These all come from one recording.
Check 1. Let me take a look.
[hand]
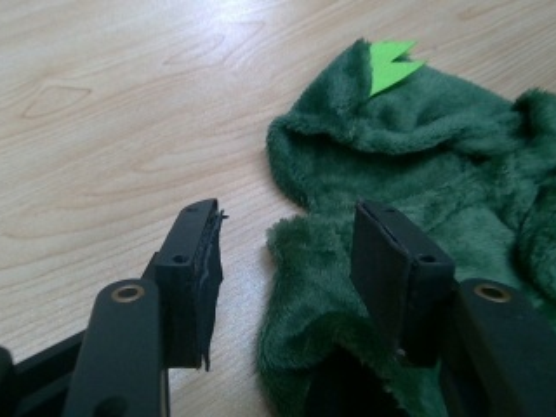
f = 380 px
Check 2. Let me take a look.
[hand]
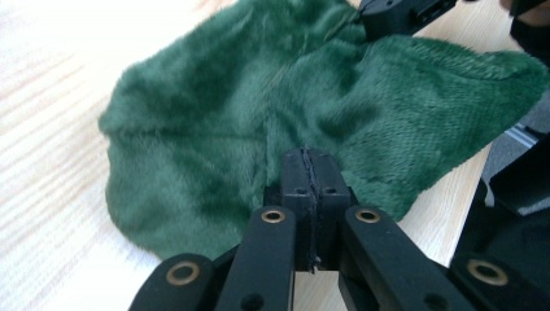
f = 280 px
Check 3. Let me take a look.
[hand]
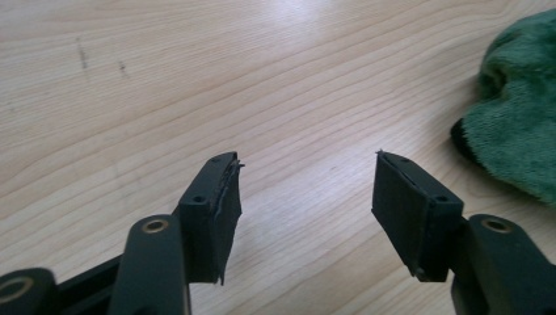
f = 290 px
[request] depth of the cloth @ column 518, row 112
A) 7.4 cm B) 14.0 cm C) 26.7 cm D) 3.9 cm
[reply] B
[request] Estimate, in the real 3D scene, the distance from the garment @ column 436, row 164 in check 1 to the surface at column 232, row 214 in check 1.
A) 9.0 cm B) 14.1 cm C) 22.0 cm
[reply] A
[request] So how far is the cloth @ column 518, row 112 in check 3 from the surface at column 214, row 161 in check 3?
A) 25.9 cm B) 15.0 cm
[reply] B
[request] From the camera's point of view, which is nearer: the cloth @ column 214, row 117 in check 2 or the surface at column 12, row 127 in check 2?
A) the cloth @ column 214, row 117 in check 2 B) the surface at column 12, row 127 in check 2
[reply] A
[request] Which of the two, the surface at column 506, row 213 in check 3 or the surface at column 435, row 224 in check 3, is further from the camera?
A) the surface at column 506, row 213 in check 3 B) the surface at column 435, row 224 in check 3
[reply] A
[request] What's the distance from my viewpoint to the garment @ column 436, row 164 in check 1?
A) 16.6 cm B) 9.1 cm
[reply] A
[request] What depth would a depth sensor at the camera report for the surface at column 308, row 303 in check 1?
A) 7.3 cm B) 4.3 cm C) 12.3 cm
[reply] C
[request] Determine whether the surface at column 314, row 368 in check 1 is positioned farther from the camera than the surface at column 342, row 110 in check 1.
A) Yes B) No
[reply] B
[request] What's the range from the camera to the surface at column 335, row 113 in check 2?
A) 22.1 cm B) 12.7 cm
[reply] B
